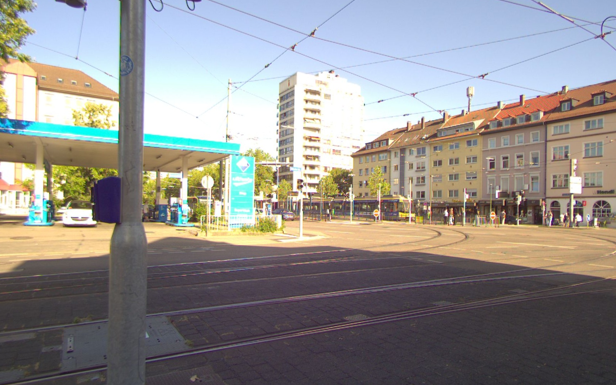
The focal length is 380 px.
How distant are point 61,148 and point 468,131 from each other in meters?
60.6

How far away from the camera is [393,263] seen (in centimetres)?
925

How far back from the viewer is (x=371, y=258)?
9.80 meters

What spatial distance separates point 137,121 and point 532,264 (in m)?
10.8

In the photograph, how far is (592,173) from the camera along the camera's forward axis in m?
51.5

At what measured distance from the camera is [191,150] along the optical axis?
23862 millimetres

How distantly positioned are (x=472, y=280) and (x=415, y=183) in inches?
2808

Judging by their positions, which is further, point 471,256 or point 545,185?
point 545,185

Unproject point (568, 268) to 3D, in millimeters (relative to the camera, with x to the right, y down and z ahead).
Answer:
(6211, 1752, 9206)

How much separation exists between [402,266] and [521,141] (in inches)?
2352

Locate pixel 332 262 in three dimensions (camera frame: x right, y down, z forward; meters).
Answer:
(0.59, 1.64, 9.20)

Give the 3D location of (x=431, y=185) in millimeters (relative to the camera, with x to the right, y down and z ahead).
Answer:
(23348, -1288, 72995)

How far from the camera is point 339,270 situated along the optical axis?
8.04 m

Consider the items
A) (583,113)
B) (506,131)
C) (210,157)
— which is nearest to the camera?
(210,157)

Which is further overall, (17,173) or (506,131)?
(506,131)

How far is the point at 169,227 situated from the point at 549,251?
18101mm

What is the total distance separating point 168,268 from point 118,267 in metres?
1.05

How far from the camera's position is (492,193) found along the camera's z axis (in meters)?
62.7

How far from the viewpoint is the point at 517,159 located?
2546 inches

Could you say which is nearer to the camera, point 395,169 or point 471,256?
point 471,256

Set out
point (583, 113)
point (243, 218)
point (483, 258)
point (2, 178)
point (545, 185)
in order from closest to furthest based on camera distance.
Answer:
point (483, 258) < point (243, 218) < point (2, 178) < point (583, 113) < point (545, 185)

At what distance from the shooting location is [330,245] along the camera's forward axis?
13.5 metres

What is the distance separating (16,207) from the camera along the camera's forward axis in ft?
131
